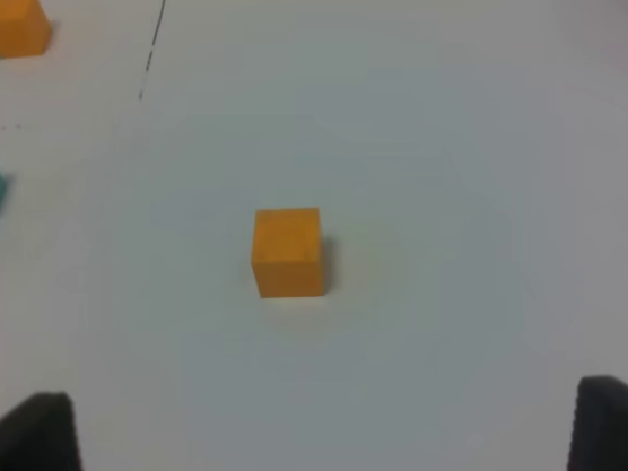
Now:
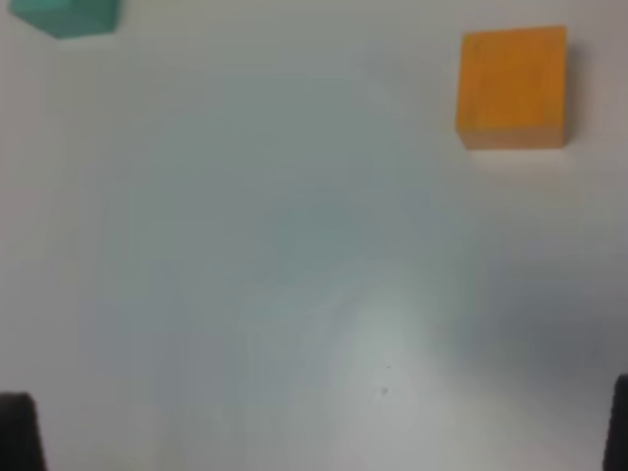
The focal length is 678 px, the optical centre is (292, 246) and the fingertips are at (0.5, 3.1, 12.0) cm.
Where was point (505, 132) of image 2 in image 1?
[284, 269]
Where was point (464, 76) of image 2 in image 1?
[257, 233]
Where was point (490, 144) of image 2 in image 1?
[276, 286]
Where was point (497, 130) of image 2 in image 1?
[278, 265]
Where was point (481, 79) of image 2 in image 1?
[267, 235]
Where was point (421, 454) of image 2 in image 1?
out of view
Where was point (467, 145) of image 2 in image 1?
[261, 291]
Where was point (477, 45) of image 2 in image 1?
[264, 217]
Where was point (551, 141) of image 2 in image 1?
[315, 288]
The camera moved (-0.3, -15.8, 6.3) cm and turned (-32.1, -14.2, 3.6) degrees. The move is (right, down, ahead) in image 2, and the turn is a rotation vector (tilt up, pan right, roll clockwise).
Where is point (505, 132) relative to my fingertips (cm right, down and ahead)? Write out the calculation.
Match in image 1: (284, 269)
Lens distortion: small
With the camera's turn undone = (284, 269) rotated by (32.1, 14.2, -3.6) degrees = (460, -162)
Parallax in y = -162 - 132 = -294 px
Pixels from centre = -162 - 246 = -408 px
Depth = (focal length * move down - pixels from centre * move ahead) / parallax = (678 * (-15.8) - (-408) * 6.3) / (-294) = (-10712.4 - (-2570.4)) / (-294) = -8142 / (-294) = 27.7 cm
Right of the camera = (x - centre x) * depth / focal length = (505 - 292) * 27.7 / 678 = 8.7 cm
Down from the camera = (y - centre y) * depth / focal length = (132 - 246) * 27.7 / 678 = -4.7 cm
Offset = (right, down, depth) - fingertips = (8.7, -4.7, 27.7) - (0.5, 3.1, 12.0) = (8.2, -7.8, 15.7) cm
Would closing now pinch that exact spot? no
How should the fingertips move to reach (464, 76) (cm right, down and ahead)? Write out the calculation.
Match in image 1: (257, 233)
Lens distortion: small
With the camera's turn undone = (257, 233) rotated by (32.1, 14.2, -3.6) degrees = (427, -208)
Parallax in y = -208 - 76 = -284 px
Pixels from centre = -208 - 246 = -454 px
Depth = (focal length * move down - pixels from centre * move ahead) / parallax = (678 * (-15.8) - (-454) * 6.3) / (-284) = (-10712.4 - (-2860.2)) / (-284) = -7852.2 / (-284) = 27.6 cm
Right of the camera = (x - centre x) * depth / focal length = (464 - 292) * 27.6 / 678 = 7.0 cm
Down from the camera = (y - centre y) * depth / focal length = (76 - 246) * 27.6 / 678 = -6.9 cm
Offset = (right, down, depth) - fingertips = (7.0, -6.9, 27.6) - (0.5, 3.1, 12.0) = (6.5, -10.0, 15.6) cm
Would closing now pinch that exact spot? no
